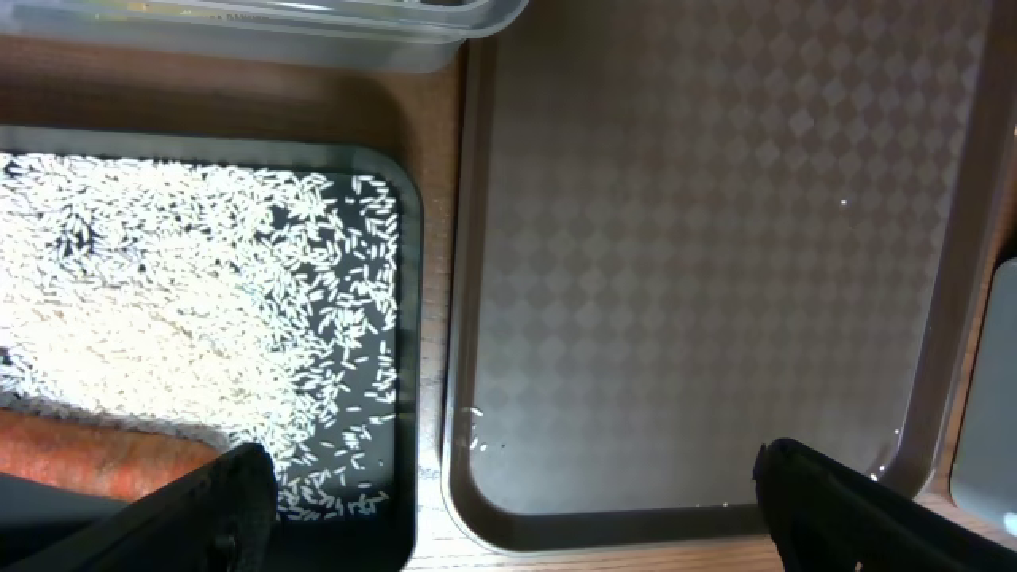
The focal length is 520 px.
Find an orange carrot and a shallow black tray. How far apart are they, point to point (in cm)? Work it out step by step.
Orange carrot: at (96, 453), depth ≈ 20.7 cm
Shallow black tray: at (404, 318), depth ≈ 24.2 cm
Difference in the image plane ≈ 13.0 cm
Depth difference = 24.2 − 20.7 = 3.5 cm
Distance = √(difference in the image plane² + depth difference²) = √(13.0² + 3.5²) = 13.5 cm
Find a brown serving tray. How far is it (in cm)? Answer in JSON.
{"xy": [698, 239], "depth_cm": 26.7}
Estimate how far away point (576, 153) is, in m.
0.25
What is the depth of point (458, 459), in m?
0.26
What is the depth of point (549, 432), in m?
0.27
